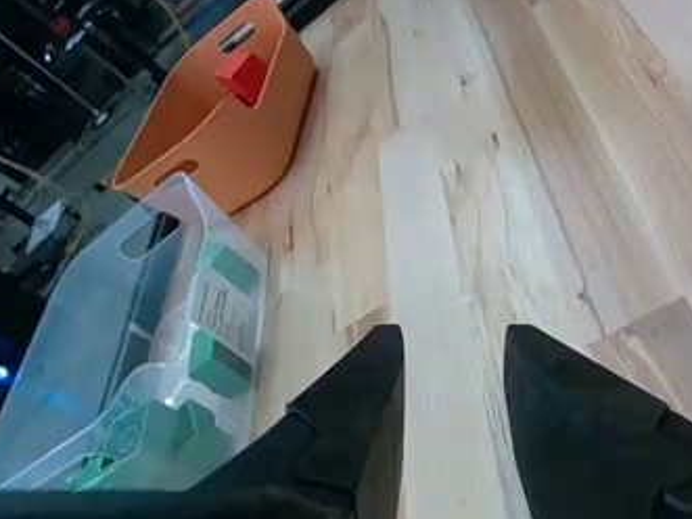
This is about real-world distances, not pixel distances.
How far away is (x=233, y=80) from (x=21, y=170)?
4662 millimetres

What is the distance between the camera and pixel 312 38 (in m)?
0.698

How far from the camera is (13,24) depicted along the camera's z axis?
424.3cm

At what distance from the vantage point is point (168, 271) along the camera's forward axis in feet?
1.856

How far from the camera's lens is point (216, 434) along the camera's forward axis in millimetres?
374

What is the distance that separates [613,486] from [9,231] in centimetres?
512.9

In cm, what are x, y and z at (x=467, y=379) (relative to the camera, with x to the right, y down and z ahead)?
(5.2, 5.2, 29.0)

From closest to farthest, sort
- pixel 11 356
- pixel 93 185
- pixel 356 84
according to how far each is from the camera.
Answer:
1. pixel 356 84
2. pixel 11 356
3. pixel 93 185

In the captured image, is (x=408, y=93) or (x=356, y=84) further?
(x=356, y=84)

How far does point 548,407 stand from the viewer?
0.268 feet

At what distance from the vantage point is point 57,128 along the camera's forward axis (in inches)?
185.10

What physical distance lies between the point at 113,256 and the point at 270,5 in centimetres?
26.8

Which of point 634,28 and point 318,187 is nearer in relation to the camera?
point 634,28

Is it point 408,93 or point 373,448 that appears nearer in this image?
point 373,448

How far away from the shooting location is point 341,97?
55.8 cm

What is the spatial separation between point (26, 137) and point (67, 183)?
406mm

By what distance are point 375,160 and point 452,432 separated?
0.227 meters

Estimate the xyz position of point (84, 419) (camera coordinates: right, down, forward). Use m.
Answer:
(-0.175, 0.107, 0.468)

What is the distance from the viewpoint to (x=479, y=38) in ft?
1.485

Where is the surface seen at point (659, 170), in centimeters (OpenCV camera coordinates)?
(13.4, -3.8, 27.9)

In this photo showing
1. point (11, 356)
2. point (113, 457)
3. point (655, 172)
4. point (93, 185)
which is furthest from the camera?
point (93, 185)

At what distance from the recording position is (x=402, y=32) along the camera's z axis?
550 mm

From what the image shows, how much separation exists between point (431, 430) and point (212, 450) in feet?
0.455
